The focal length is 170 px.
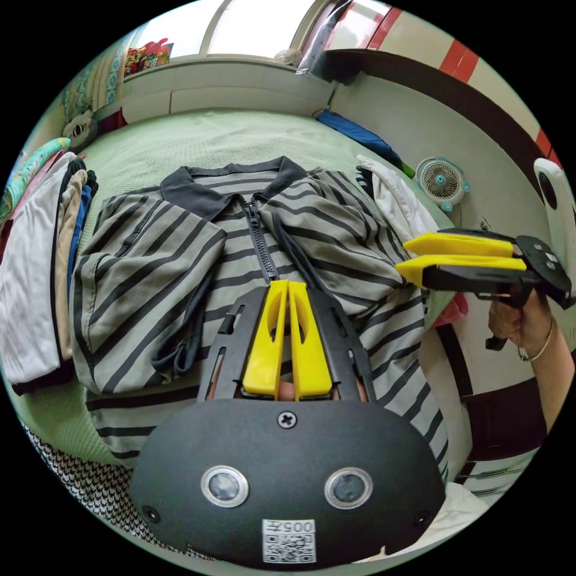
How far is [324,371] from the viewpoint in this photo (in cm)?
6.8

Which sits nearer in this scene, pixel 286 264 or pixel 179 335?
pixel 179 335

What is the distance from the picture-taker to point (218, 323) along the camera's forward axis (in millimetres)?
139

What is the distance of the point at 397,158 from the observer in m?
0.655

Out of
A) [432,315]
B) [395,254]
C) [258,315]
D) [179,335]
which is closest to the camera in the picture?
[258,315]

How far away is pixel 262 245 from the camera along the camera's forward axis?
0.187m

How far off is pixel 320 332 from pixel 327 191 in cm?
22.9

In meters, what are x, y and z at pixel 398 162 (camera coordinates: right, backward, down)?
(0.606, -0.670, -0.733)

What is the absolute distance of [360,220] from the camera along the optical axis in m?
0.203

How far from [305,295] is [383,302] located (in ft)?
0.375

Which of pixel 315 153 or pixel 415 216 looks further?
pixel 315 153

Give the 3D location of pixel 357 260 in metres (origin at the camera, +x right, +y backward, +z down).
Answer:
(0.072, -0.173, -0.034)

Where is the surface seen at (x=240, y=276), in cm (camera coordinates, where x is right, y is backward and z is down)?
(-5.2, -16.4, -1.5)

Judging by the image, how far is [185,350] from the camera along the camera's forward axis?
4.61 inches

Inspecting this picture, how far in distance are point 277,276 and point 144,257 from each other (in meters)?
0.141

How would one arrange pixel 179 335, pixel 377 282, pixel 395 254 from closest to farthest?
1. pixel 179 335
2. pixel 377 282
3. pixel 395 254

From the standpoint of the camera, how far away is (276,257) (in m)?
0.183

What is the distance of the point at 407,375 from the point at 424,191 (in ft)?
2.849

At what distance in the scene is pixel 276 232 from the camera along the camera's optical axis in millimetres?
186

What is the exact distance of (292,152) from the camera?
333 millimetres

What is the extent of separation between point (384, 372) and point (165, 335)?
0.221m

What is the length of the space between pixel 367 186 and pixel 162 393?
47.1 cm

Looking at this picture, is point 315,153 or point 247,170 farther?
point 315,153
